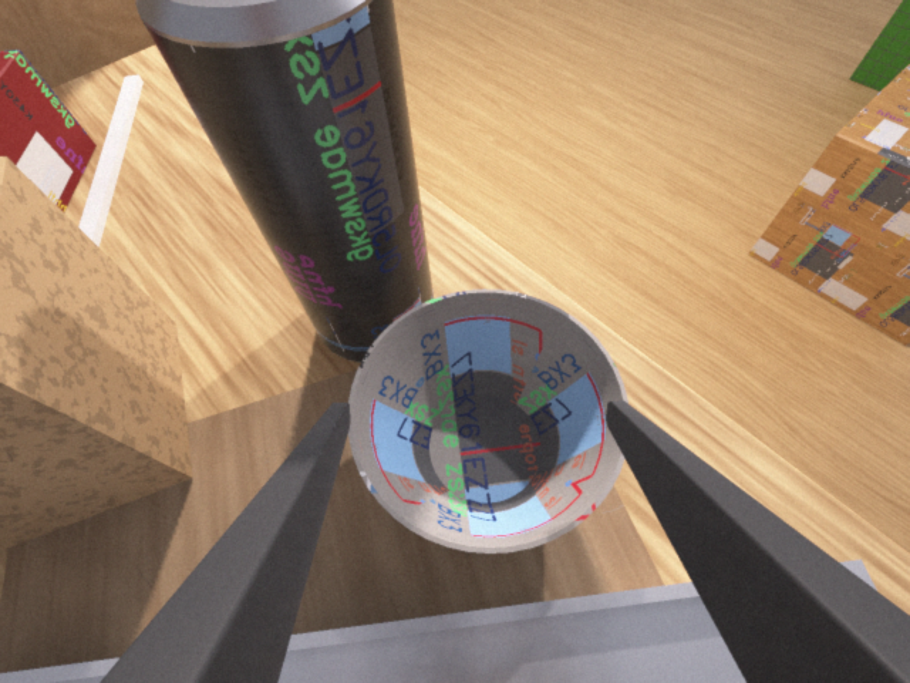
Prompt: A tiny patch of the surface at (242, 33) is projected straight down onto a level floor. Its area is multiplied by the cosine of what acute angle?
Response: 46°

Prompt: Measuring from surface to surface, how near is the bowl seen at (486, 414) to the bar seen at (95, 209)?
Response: 18.2 centimeters

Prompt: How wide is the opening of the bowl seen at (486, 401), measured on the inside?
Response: 8.0 centimeters

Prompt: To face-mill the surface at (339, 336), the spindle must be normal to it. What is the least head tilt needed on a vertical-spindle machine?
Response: 90°

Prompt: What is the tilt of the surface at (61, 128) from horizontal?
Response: 90°

